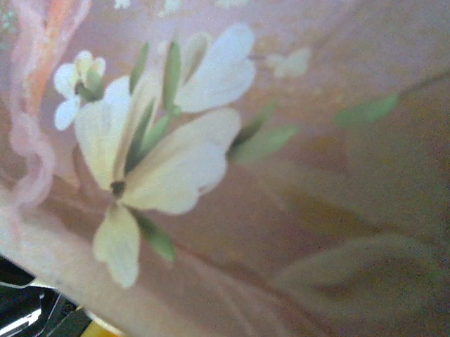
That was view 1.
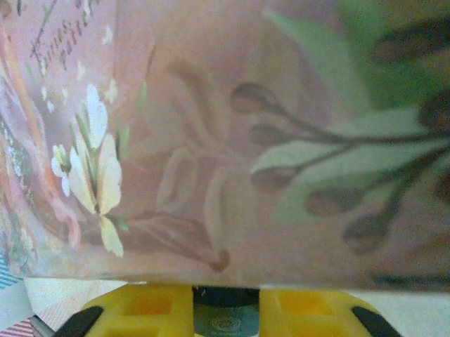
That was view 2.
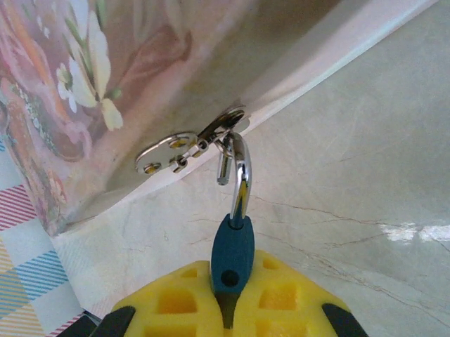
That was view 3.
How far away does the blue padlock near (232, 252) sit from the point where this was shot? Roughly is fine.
The image puts the blue padlock near (232, 252) at a depth of 78 millimetres.
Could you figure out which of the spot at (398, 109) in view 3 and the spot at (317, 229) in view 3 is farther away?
Of the spot at (398, 109) in view 3 and the spot at (317, 229) in view 3, the camera is farther from the spot at (317, 229) in view 3.
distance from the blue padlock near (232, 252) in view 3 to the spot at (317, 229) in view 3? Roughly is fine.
A straight line from the blue padlock near (232, 252) in view 3 to the spot at (317, 229) in view 3 would be 75 millimetres long.
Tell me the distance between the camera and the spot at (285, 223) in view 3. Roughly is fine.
From where the picture was taken, the spot at (285, 223) in view 3 is about 149 millimetres away.
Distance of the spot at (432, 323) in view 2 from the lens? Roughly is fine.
The spot at (432, 323) in view 2 is at a depth of 97 millimetres.
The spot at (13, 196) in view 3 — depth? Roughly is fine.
The depth of the spot at (13, 196) in view 3 is 646 millimetres.
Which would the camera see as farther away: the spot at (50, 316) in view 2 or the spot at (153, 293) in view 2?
Comparing the spot at (50, 316) in view 2 with the spot at (153, 293) in view 2, the object at greater depth is the spot at (50, 316) in view 2.
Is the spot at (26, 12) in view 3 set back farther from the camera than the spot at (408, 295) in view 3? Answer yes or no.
no
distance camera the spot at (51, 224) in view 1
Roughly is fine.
Along the camera's viewing axis, the spot at (51, 224) in view 1 is 123 millimetres out.
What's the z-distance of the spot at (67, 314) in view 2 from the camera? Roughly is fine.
As far as I can tell, the spot at (67, 314) in view 2 is 418 millimetres from the camera.
